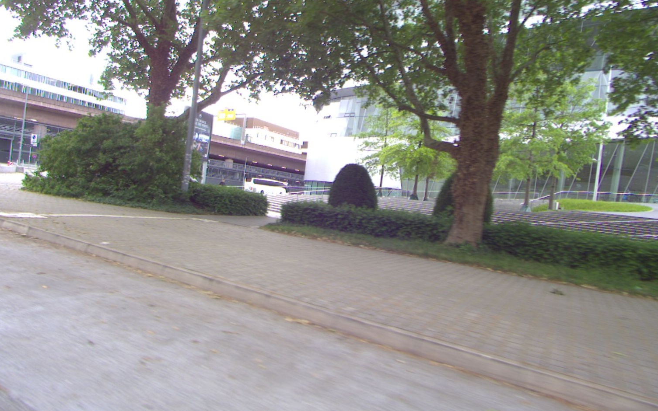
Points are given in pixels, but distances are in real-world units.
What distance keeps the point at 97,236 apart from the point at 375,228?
8752 mm

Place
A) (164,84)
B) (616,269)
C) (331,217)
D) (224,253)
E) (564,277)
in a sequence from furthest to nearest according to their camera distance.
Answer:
(164,84)
(331,217)
(616,269)
(564,277)
(224,253)

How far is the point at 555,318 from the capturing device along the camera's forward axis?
6.04m

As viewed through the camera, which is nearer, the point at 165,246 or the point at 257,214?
the point at 165,246

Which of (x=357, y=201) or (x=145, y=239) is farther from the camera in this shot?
(x=357, y=201)

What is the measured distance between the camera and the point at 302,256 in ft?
29.8

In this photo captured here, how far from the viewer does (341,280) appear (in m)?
6.88

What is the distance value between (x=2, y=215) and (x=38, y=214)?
1.06 metres

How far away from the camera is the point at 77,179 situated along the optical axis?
17.0 m

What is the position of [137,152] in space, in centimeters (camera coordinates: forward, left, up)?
(1710, 771, 204)

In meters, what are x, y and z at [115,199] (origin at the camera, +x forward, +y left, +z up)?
(16.56, 8.32, 0.22)

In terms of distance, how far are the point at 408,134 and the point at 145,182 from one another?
26648 millimetres

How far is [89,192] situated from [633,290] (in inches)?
708

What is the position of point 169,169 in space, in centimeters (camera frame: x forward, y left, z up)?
(1755, 658, 142)

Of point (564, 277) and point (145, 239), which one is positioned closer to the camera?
point (145, 239)

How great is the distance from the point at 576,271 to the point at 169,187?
49.0 feet

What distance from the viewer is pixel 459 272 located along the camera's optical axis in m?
9.69

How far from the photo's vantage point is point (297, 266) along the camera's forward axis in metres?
7.65

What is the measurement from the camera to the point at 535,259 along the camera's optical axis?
492 inches

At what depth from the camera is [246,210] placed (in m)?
19.2

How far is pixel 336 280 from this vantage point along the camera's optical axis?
271 inches

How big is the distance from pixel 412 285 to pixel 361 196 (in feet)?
29.5

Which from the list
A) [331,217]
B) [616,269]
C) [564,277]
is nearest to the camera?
[564,277]
